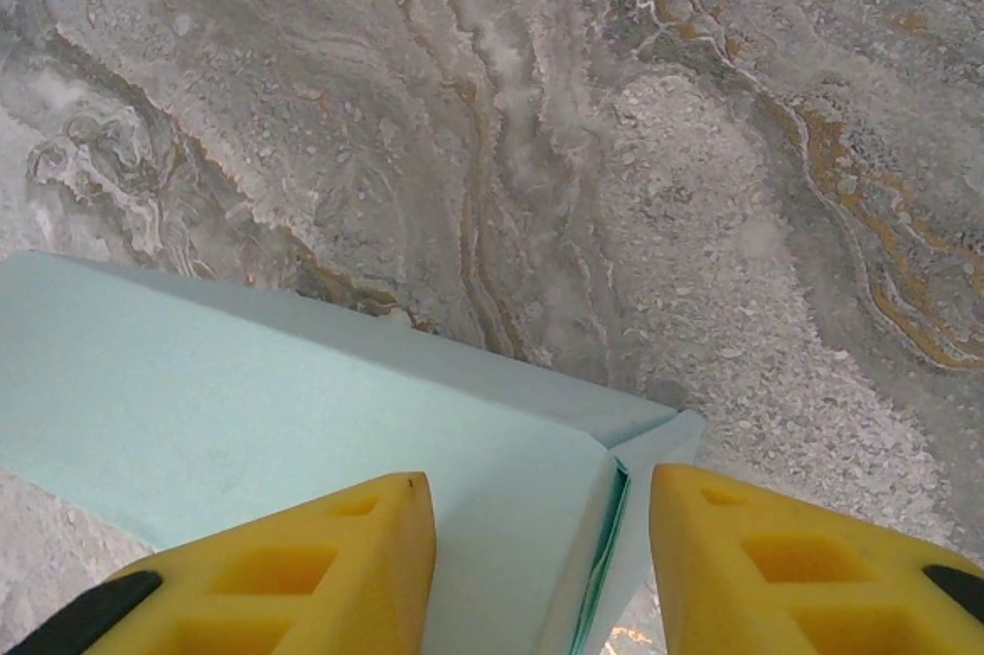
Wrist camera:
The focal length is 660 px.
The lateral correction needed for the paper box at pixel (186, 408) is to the left.
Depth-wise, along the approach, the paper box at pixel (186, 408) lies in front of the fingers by 1 inch.
